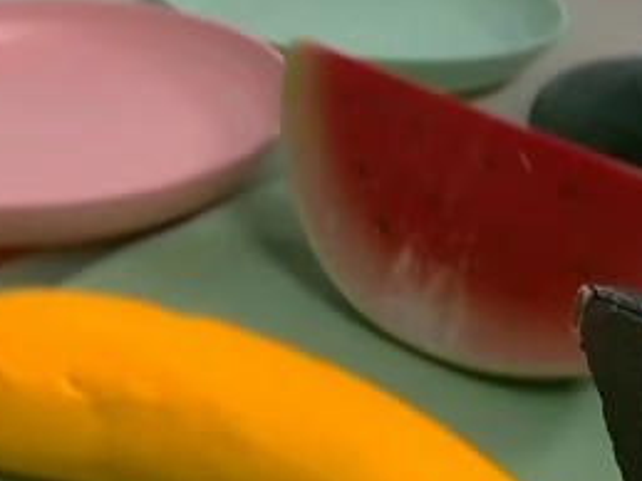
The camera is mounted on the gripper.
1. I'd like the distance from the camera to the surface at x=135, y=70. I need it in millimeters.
Close to 390 mm.
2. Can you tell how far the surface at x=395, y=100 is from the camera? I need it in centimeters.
It's 26.5 cm away.
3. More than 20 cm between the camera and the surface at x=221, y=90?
Yes.
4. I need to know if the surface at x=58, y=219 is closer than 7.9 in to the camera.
No.
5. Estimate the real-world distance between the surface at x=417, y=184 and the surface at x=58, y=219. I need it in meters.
roughly 0.097 m
